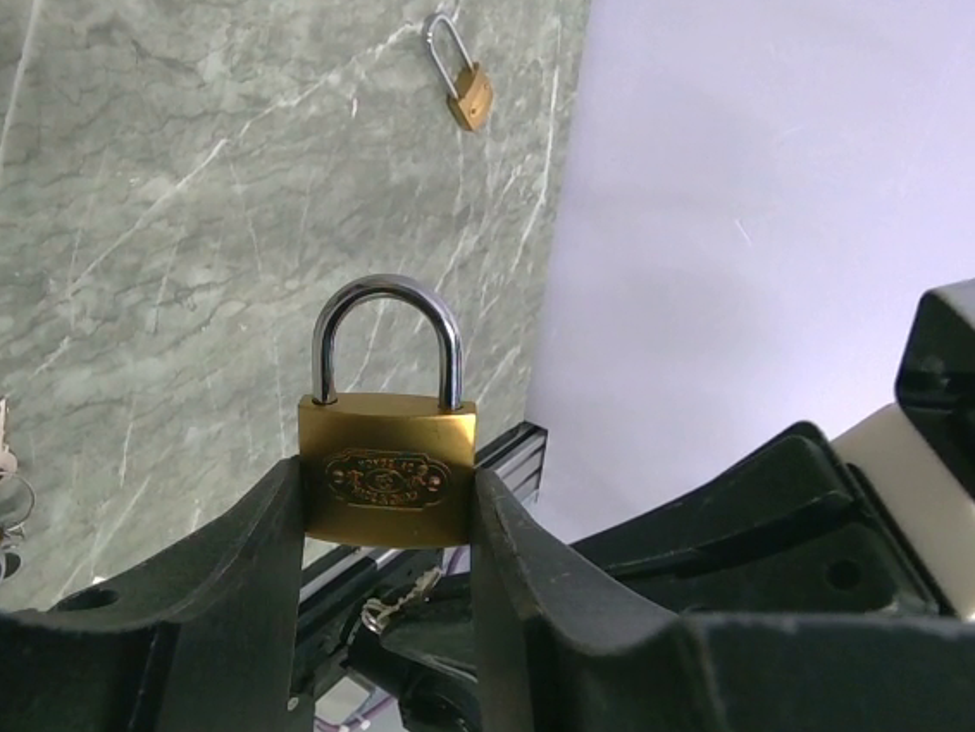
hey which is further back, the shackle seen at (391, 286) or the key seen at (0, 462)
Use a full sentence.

For the shackle seen at (391, 286) versus the key seen at (0, 462), the deeper object is the key.

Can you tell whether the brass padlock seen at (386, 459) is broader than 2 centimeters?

yep

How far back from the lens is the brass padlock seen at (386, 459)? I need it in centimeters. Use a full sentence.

The brass padlock seen at (386, 459) sits 13.7 centimeters from the camera.

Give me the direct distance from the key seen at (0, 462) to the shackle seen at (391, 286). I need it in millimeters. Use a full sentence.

The direct distance between the key seen at (0, 462) and the shackle seen at (391, 286) works out to 204 millimeters.

